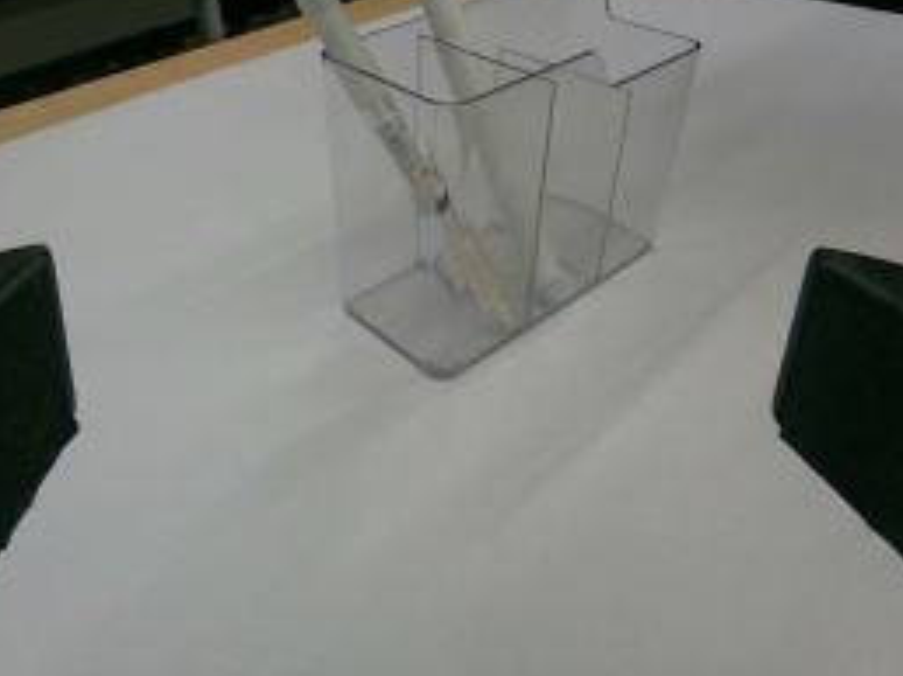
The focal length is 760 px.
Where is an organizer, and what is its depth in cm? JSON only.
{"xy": [551, 152], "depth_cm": 23.5}
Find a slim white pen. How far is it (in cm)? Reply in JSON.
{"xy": [467, 71], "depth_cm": 24.6}
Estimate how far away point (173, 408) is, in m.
0.26
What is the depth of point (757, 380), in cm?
25.6
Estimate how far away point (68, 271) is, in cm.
32.6
